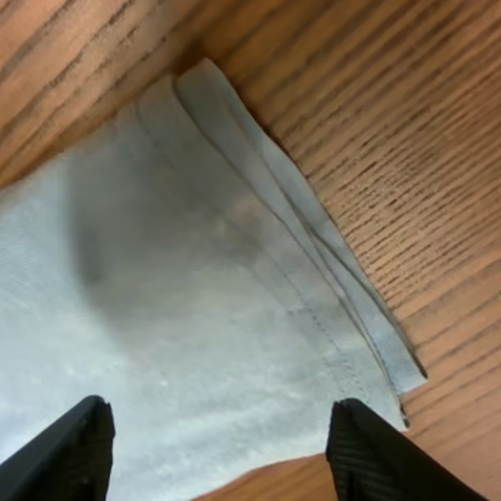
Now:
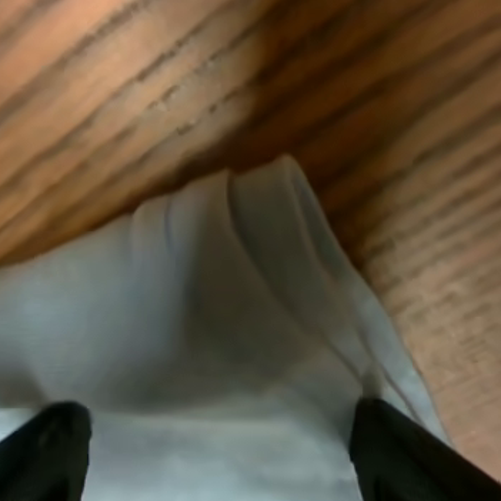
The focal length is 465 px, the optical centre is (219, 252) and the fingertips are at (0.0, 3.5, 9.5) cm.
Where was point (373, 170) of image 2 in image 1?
[277, 70]
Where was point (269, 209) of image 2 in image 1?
[201, 95]
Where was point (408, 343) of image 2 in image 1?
[323, 199]
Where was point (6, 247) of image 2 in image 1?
[29, 159]
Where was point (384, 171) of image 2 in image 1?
[285, 71]
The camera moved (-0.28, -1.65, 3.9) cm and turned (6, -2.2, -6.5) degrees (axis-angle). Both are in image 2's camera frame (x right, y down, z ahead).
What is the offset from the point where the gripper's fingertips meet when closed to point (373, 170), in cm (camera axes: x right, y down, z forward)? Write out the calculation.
Match in image 1: (277, 70)
Lens distortion: small
With the camera's turn undone = (277, 70) rotated by (-6, 2.2, 6.5) degrees = (310, 132)
Disparity in x = 310 - 373 = -63 px
Pixels from centre = 310 - 219 = 91 px
Depth = (focal length * move right - pixels from centre * move ahead) / disparity = (465 * (-0.28) - 91 * 3.9) / (-63) = (-130.2 - 354.9) / (-63) = -485.1 / (-63) = 7.7 cm
Right of the camera = (x - centre x) * depth / focal length = (373 - 219) * 7.7 / 465 = 2.6 cm
Down from the camera = (y - centre y) * depth / focal length = (170 - 252) * 7.7 / 465 = -1.4 cm
Offset = (right, down, depth) - fingertips = (2.6, -1.4, 7.7) - (0.0, 3.5, 9.5) = (2.6, -4.9, -1.8) cm
If I closed now, would that point be between the fingertips? no
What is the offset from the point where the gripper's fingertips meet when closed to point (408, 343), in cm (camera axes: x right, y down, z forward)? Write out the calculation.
Match in image 1: (323, 199)
Lens distortion: small
With the camera's turn undone = (323, 199) rotated by (-6, 2.2, 6.5) degrees = (344, 261)
Disparity in y = 261 - 343 = -82 px
Pixels from centre = 261 - 252 = 9 px
Depth = (focal length * move down - pixels from centre * move ahead) / disparity = (465 * (-1.65) - 9 * 3.9) / (-82) = (-767.25 - 35.1) / (-82) = -802.35 / (-82) = 9.8 cm
Right of the camera = (x - centre x) * depth / focal length = (408 - 219) * 9.8 / 465 = 4.0 cm
Down from the camera = (y - centre y) * depth / focal length = (343 - 252) * 9.8 / 465 = 1.9 cm
Offset = (right, down, depth) - fingertips = (4.0, 1.9, 9.8) - (0.0, 3.5, 9.5) = (4.0, -1.6, 0.3) cm
If I closed now, would that point be between the fingertips? maybe
